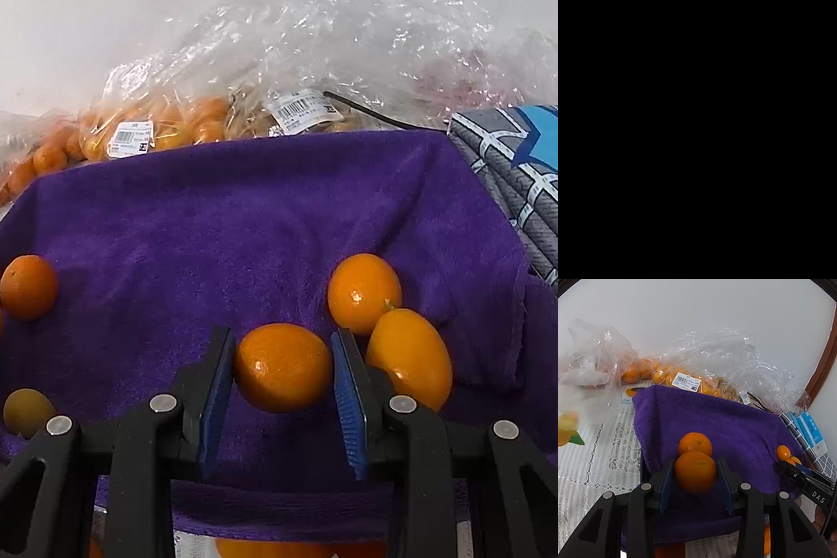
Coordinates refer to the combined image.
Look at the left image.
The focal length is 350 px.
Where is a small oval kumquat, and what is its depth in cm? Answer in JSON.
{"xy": [282, 368], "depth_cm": 9.9}
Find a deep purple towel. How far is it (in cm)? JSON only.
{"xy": [253, 215], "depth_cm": 21.4}
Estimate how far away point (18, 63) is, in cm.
31.9
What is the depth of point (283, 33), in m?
0.284
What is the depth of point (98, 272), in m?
0.198
